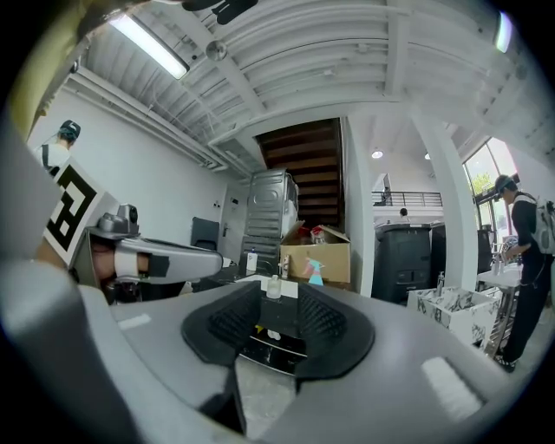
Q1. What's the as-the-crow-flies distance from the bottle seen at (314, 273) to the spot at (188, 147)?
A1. 2.70 meters

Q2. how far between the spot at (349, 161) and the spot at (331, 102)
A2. 0.85 meters

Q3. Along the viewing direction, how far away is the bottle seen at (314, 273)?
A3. 0.53 meters

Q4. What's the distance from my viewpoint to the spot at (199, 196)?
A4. 2.46 meters

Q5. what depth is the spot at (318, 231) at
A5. 1.20 meters

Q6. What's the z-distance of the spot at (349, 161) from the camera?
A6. 1.70 meters

